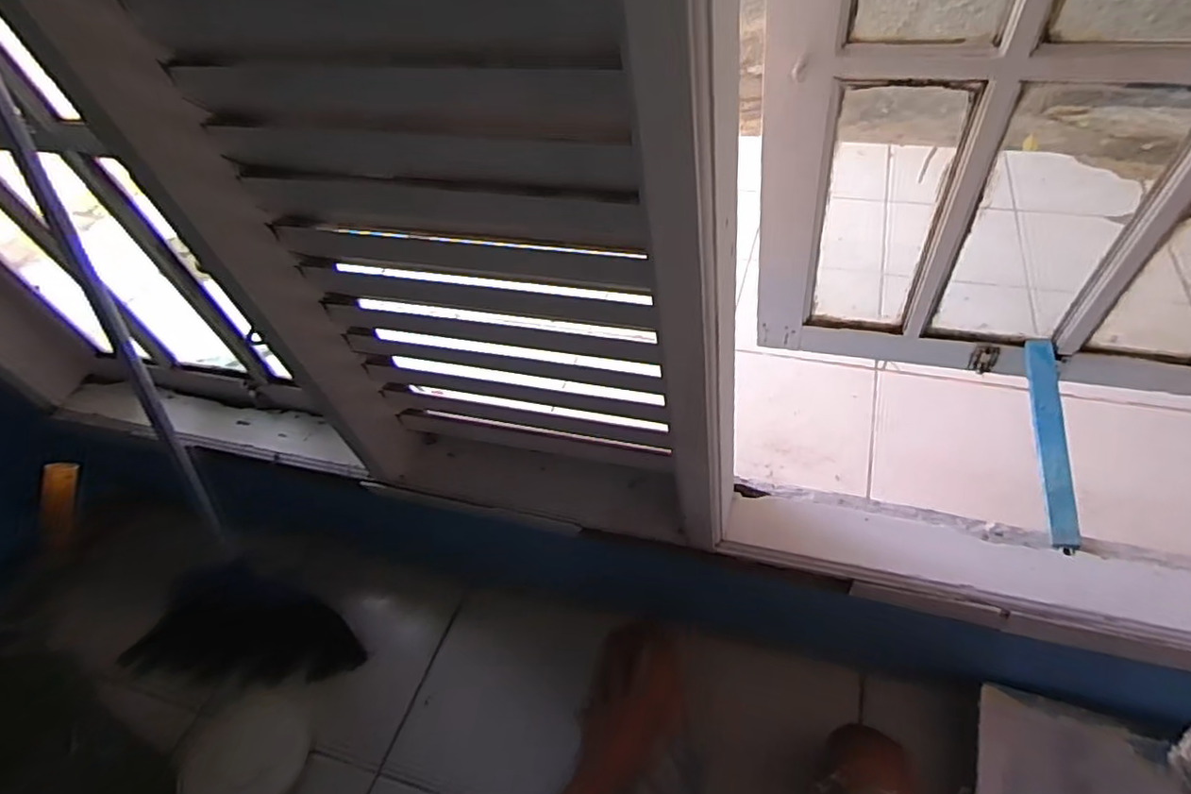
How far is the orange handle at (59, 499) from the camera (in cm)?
79.3
